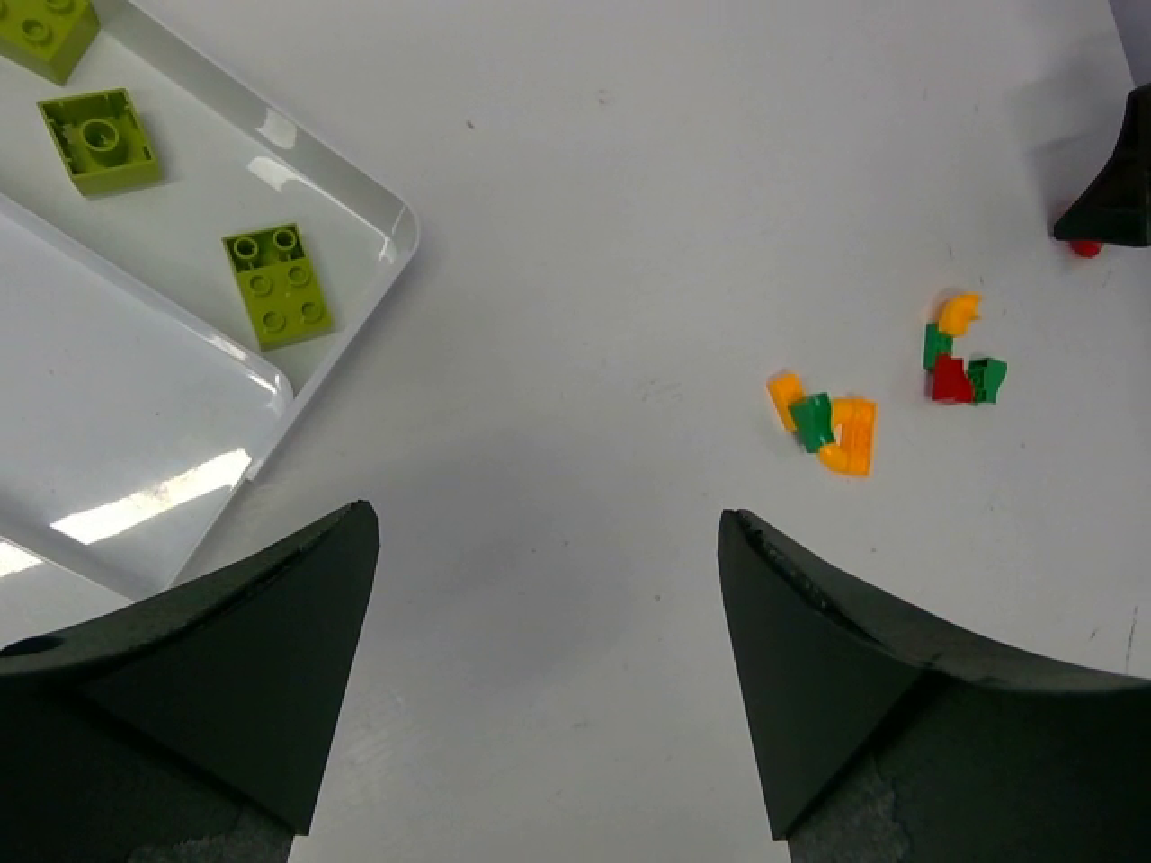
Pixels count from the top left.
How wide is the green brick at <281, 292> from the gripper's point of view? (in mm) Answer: 30 millimeters
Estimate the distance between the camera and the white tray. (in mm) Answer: 293 millimeters
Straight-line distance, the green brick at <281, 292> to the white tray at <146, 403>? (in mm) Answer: 73 millimeters
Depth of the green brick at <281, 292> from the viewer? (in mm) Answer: 303 millimeters
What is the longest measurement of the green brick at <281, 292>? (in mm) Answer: 51 millimeters
